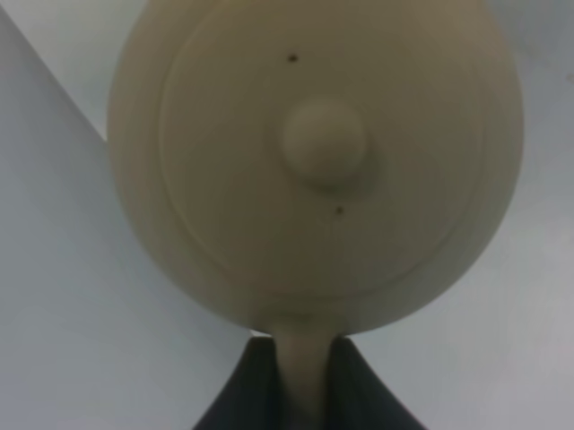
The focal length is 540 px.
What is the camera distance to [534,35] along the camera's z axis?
15.5 centimetres

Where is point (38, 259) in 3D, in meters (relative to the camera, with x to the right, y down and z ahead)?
(-0.128, 0.024, 0.285)

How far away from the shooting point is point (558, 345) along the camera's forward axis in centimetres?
21.5

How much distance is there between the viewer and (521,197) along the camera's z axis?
0.189m

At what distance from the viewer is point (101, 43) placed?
0.217 m

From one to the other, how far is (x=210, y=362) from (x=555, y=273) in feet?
0.651

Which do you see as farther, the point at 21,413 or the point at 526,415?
the point at 21,413

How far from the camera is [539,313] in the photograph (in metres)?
0.210

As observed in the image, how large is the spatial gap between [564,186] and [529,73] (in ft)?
0.138

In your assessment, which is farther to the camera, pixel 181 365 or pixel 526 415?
pixel 181 365

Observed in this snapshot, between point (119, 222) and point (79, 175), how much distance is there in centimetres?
3.2

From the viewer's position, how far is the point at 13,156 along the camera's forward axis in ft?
0.845

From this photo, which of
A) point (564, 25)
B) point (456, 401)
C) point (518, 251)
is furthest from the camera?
point (456, 401)

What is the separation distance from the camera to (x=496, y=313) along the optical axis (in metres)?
0.220

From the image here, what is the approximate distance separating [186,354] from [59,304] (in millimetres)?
75

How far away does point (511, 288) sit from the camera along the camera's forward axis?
0.688 feet

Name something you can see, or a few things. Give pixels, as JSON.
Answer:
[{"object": "teapot", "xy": [314, 178]}]

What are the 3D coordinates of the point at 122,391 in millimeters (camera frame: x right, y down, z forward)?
(-97, 106, 328)
